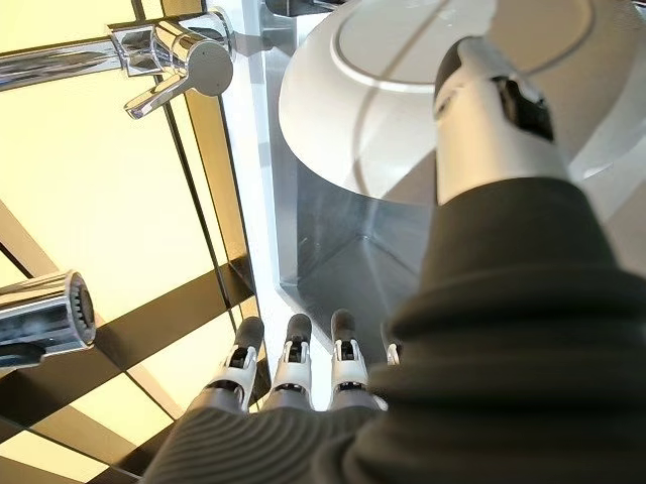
depth reading for the point at column 430, row 28: 0.142 meters
viewer distance to the point at column 397, row 42: 0.141 meters
the point at column 39, row 50 / the point at column 303, row 76 distance: 0.203 meters
